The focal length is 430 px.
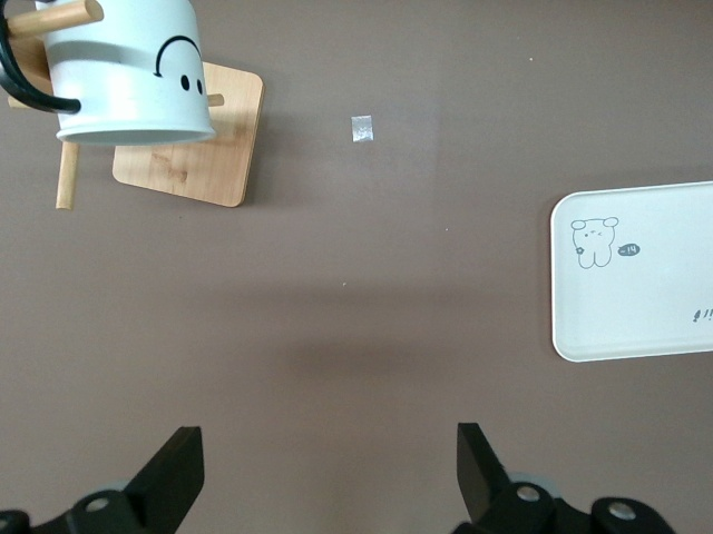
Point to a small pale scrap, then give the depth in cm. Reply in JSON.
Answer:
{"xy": [362, 130], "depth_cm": 52.3}

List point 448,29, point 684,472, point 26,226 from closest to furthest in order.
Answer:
point 448,29 < point 26,226 < point 684,472

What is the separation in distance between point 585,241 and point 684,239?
0.127 metres

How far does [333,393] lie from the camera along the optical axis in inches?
22.64

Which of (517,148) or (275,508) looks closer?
(517,148)

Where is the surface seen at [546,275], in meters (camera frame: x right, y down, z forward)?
(0.238, 0.004, 0.550)

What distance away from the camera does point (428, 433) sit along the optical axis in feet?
1.916

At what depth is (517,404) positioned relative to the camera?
57.7 centimetres

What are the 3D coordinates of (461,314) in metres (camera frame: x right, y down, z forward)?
(0.131, 0.055, 0.558)

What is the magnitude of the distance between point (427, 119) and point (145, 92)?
352mm

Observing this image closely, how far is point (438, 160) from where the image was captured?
52.8cm

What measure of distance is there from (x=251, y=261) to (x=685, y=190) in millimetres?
550

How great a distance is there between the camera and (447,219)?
53.9 centimetres

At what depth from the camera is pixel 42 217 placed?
539 millimetres

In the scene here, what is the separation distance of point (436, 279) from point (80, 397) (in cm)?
50.1

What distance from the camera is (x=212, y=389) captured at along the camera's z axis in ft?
1.885

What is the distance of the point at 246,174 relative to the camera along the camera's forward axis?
0.522 meters

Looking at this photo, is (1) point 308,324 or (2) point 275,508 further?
(2) point 275,508
